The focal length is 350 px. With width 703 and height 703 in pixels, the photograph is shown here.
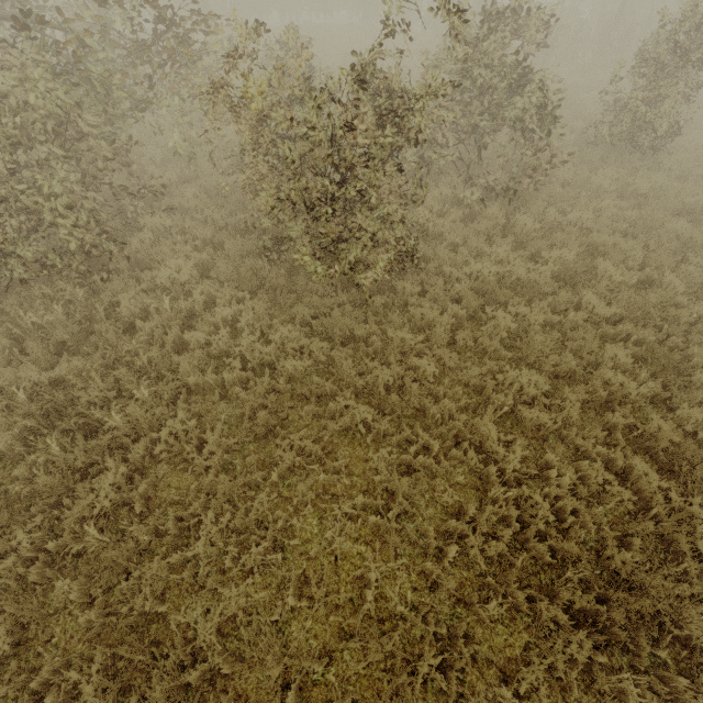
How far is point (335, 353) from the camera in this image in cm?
582

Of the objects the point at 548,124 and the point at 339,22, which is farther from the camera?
the point at 339,22

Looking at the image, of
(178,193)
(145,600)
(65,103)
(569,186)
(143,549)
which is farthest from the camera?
(569,186)

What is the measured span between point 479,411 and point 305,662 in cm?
375

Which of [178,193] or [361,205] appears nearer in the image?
[361,205]

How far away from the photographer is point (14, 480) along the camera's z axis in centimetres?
482

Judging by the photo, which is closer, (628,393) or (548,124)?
(628,393)

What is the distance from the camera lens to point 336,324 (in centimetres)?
622

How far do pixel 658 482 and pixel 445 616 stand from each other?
337 cm

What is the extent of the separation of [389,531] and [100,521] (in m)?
3.52

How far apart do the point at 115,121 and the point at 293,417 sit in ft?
23.0

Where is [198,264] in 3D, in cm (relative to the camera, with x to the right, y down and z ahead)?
(-315, -179, 722)

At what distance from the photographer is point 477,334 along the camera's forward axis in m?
6.41

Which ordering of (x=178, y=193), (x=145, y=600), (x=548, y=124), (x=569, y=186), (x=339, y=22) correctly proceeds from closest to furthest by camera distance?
(x=145, y=600) < (x=548, y=124) < (x=178, y=193) < (x=569, y=186) < (x=339, y=22)

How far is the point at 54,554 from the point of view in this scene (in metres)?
4.33

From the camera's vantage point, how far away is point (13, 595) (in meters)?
4.08

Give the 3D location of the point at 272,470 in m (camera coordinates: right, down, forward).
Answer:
(-1.12, 1.70, 5.00)

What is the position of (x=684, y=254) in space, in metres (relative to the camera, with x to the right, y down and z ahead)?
(7.73, -2.25, 8.15)

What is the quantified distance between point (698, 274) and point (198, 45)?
1965 cm

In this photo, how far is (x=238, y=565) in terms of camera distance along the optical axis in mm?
3936

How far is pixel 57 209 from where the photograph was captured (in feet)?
18.7

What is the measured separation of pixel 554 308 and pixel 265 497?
6361mm

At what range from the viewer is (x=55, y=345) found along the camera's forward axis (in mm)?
5996
